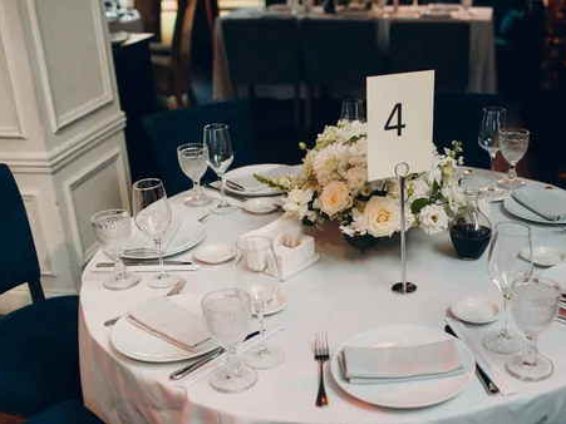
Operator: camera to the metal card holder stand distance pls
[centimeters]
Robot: 219 cm
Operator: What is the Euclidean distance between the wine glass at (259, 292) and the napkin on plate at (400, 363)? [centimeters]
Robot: 31 cm
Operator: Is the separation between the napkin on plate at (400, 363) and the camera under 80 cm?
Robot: No
